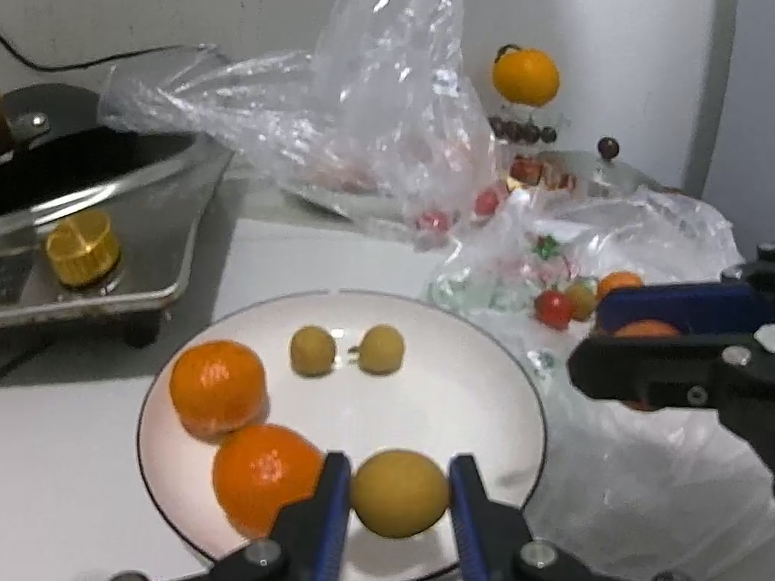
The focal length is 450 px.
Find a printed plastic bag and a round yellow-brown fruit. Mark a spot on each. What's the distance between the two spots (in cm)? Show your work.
Printed plastic bag: at (371, 126), depth ≈ 35.5 cm
Round yellow-brown fruit: at (397, 490), depth ≈ 10.7 cm
Offset across the image ≈ 23.1 cm
Depth offset = 35.5 - 10.7 = 24.8 cm
Straight-line distance = √(offset across the image² + depth offset²) = √(23.1² + 24.8²) = 33.9 cm
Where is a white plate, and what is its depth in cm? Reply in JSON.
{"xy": [458, 393], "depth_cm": 23.3}
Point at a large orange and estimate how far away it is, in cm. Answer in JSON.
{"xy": [265, 466], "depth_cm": 14.3}
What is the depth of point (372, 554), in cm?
15.6
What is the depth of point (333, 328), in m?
0.254
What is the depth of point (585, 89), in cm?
67.4
